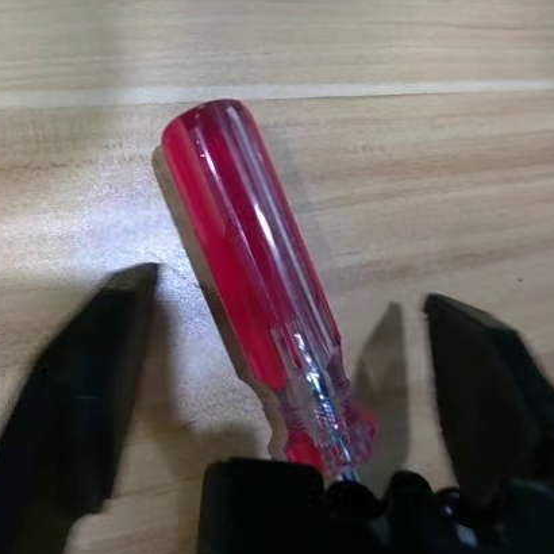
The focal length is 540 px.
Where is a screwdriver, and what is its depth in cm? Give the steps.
Position in the image: (253, 270)
Opposite edges: (225, 311), (317, 275)
Span in the image = sqrt((317 - 225)^2 + (311 - 275)^2) = 99 px
Actual span: about 2.0 cm
Depth = focal length * actual span / span in the image = 540 * 2.0 / 99 = 10.9 cm
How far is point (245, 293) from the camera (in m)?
0.107
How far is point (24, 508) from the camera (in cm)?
6.4
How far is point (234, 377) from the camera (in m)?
0.124
